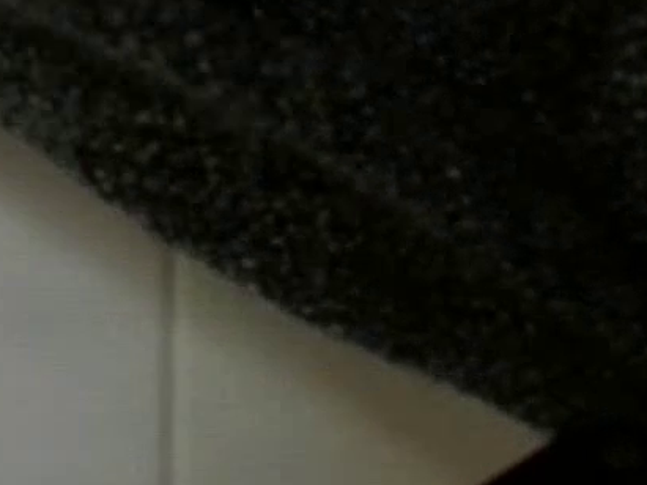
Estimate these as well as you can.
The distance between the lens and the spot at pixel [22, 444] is 11.3 in.
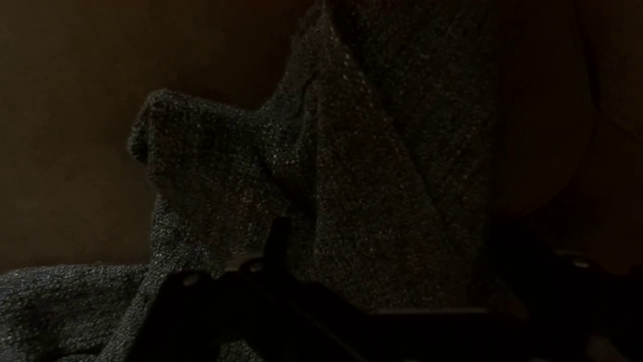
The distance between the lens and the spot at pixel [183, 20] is 9.9 in.
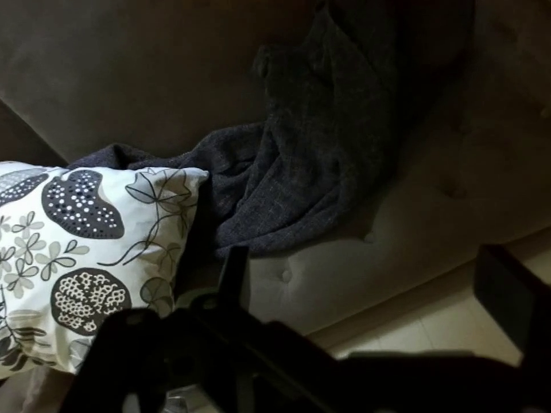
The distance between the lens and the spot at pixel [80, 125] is 30.4 in.
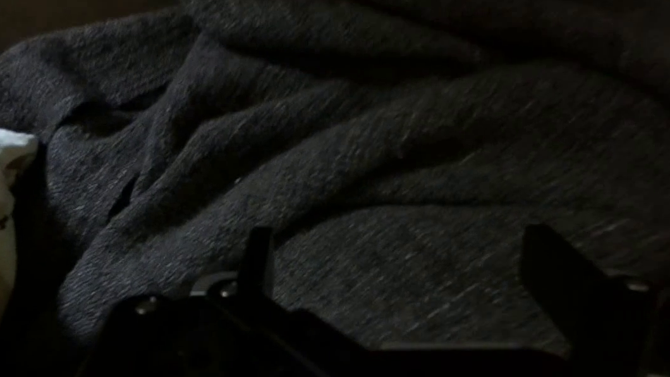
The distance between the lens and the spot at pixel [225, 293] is 4.4 in.
